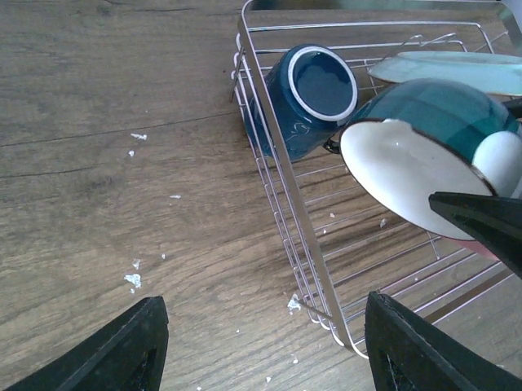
Question: Which side of the mint-green plate at pixel (457, 69) do I nudge, right or left, so it ends up closer to the middle of the image? Answer in JSON.
Answer: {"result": "right"}

Question: Is there more horizontal room between the mint-green plate at pixel (457, 69) and the left edge of the photo than between it and the right edge? Answer in JSON.
Answer: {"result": "yes"}

